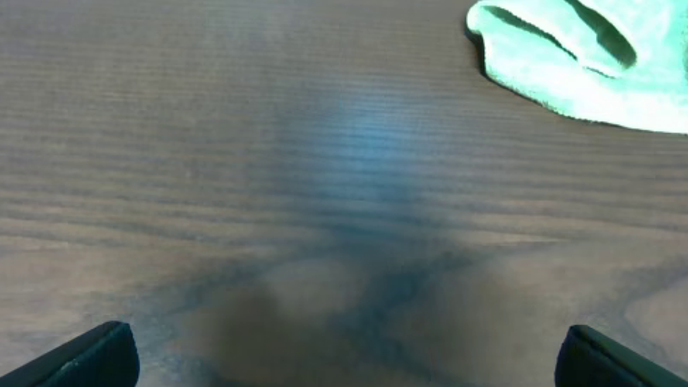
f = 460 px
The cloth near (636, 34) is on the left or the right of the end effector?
To grasp the cloth near (636, 34), the jaws have to slide right.

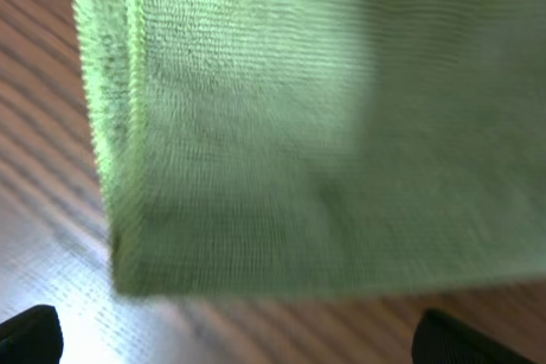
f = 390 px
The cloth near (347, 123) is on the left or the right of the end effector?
To grasp the cloth near (347, 123), the jaws have to slide right.

